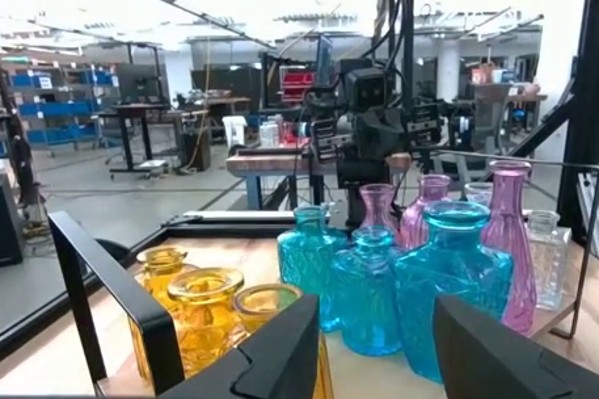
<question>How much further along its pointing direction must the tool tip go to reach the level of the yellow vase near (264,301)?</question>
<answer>~9.9 centimetres.</answer>
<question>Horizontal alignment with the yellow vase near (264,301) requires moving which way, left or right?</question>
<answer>Left.</answer>
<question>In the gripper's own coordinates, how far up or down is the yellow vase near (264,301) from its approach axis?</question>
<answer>Down by 5.0 centimetres.</answer>
